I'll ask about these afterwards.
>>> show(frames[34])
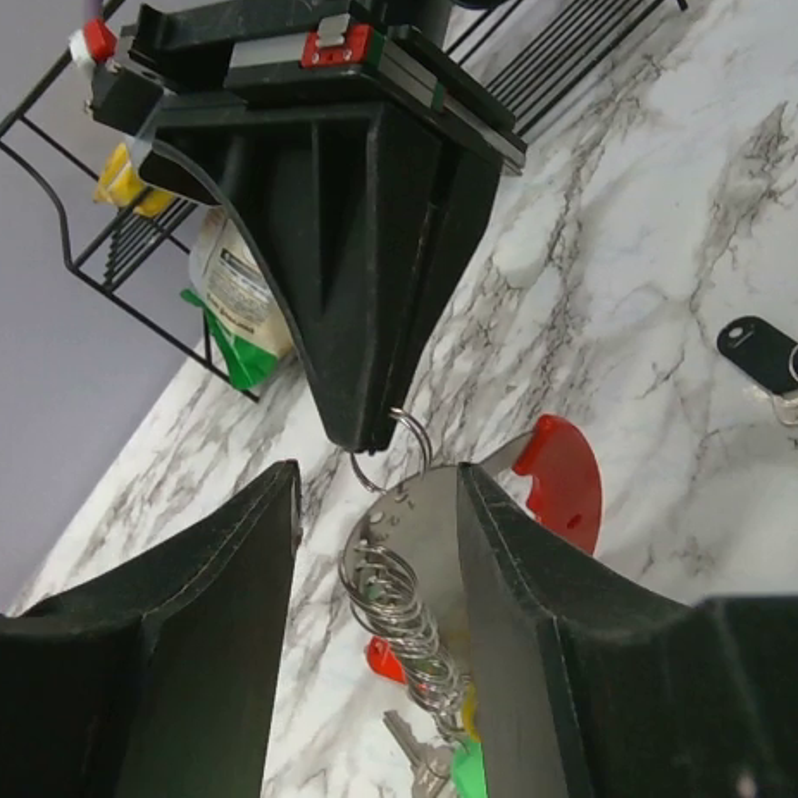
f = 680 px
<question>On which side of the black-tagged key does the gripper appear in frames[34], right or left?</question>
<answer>Left.</answer>
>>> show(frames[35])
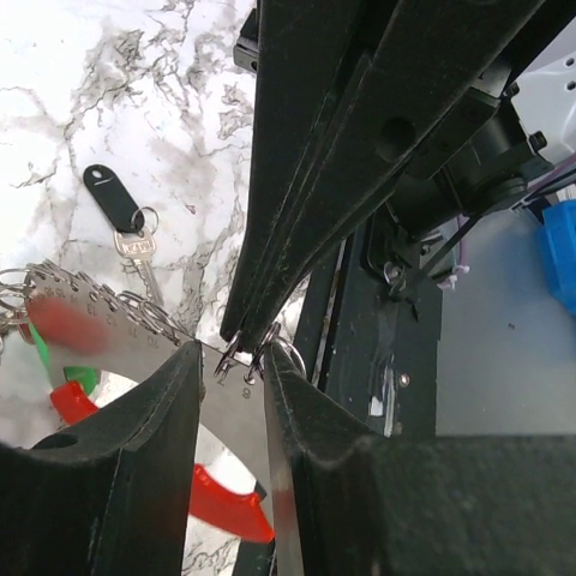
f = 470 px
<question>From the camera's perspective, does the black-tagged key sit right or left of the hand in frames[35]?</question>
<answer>Left.</answer>
